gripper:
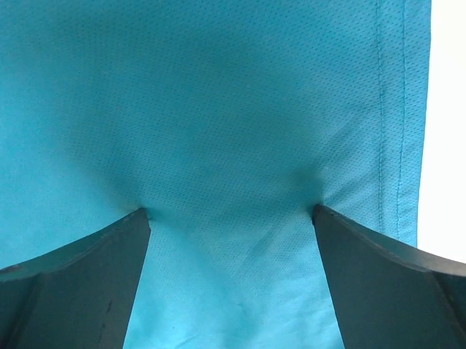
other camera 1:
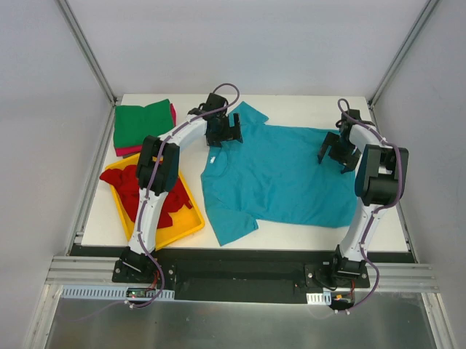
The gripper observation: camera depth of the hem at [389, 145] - 0.133 m.
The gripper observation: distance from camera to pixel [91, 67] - 0.118 m.
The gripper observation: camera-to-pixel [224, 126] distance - 0.129 m.
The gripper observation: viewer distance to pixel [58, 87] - 0.121 m.
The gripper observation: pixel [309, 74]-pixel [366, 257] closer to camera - Pixel [366, 257].
